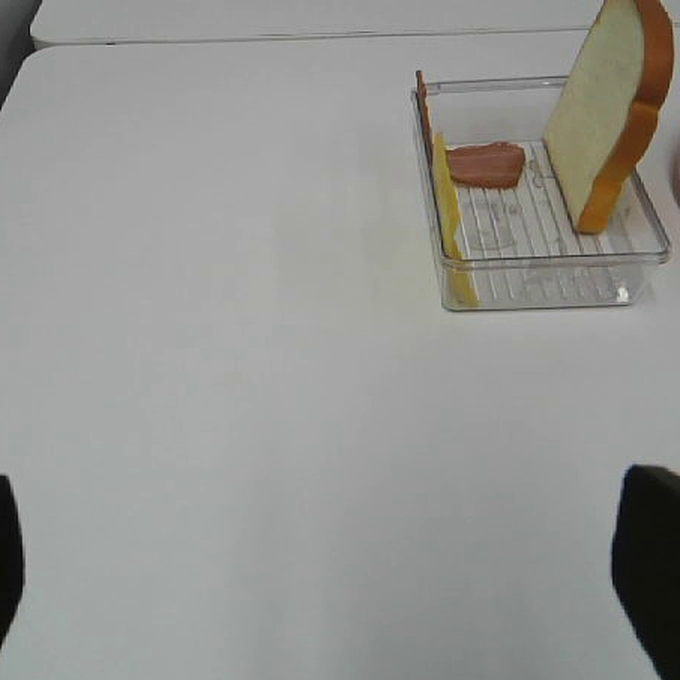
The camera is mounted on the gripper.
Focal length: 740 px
In the gripper's camera frame: up or down to point at the bread slice?
Up
What lateral offset do the fingertips have to make up to be aligned with the bread slice? (in m) Roughly is fine.
Right by 0.19 m
After a 0.16 m push forward along its pointing axis, is the end effector still shy of the bread slice? True or false?
True
